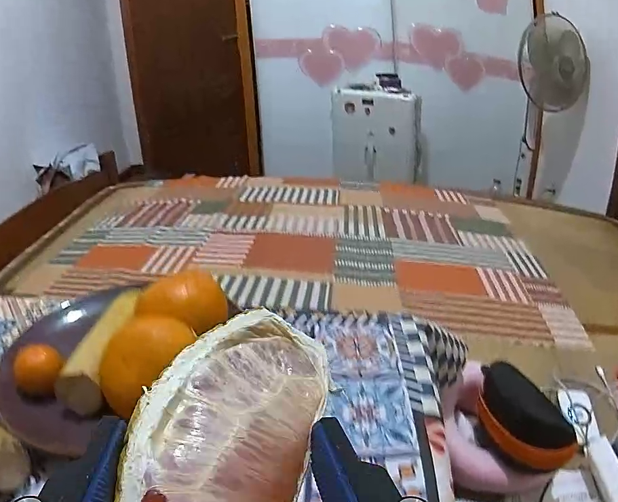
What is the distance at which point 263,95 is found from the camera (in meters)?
2.04

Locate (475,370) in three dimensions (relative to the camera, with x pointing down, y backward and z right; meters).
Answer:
(0.136, -0.482, 0.213)

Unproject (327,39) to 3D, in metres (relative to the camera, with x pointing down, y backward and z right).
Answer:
(-1.043, -1.892, 0.142)

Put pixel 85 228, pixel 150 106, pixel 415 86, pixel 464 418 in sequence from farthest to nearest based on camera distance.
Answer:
1. pixel 150 106
2. pixel 415 86
3. pixel 85 228
4. pixel 464 418

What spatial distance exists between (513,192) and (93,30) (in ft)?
8.62

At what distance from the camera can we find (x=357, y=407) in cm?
25.7

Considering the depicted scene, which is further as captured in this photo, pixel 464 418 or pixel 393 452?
pixel 464 418

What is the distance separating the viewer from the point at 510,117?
1932 millimetres

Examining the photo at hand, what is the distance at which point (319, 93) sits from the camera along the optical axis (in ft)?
6.60

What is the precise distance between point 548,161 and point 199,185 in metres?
1.64

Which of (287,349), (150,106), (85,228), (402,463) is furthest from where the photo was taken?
(150,106)

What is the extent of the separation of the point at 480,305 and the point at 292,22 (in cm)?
171.2

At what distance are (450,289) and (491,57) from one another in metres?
1.64

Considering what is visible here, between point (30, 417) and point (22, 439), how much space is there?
3.3cm

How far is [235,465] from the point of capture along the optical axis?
96 millimetres

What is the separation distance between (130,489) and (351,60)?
211.7 centimetres

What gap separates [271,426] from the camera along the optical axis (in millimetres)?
109

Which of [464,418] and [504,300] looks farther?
[504,300]

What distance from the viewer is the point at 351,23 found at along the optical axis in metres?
1.85

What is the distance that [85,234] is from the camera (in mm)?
991

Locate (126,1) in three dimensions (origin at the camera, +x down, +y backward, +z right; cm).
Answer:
(-176.1, -229.9, -108.9)

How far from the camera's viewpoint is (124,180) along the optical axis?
8.865 feet

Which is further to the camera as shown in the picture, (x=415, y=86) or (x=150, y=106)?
(x=150, y=106)
